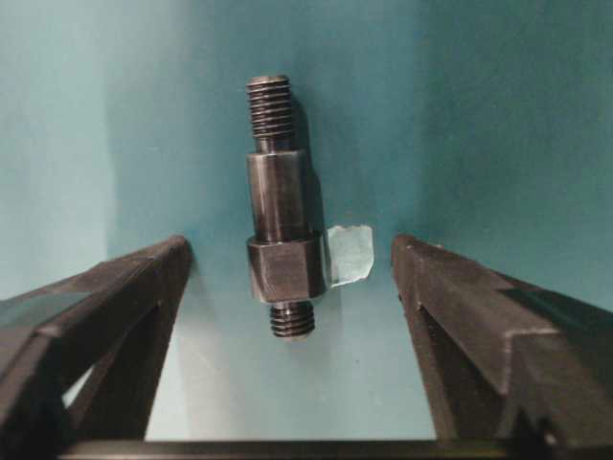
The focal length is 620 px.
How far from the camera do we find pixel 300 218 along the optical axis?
154 mm

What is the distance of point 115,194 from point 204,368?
0.055 metres

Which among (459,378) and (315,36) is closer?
(459,378)

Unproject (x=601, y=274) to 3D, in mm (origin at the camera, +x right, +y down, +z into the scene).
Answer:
(83, 10, 171)

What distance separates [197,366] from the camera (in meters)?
0.178

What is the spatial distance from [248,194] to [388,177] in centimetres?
3.7

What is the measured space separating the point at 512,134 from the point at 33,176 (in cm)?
12.6

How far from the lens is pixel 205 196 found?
0.165 metres

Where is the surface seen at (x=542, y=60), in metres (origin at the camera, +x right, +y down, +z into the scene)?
(0.060, -0.045, 0.156)

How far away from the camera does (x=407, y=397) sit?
180 mm

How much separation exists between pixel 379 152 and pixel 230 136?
39 mm

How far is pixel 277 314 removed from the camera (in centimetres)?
15.9

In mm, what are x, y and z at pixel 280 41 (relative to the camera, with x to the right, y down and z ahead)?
(-6, -49, 154)

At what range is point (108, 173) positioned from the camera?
163 mm

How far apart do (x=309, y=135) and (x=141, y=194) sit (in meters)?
0.047

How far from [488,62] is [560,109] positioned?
2.3 centimetres

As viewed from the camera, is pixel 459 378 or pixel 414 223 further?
pixel 414 223

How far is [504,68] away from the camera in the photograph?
0.157m

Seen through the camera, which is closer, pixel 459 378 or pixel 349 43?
pixel 459 378

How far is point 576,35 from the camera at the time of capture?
0.155 meters

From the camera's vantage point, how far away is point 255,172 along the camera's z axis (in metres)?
0.151
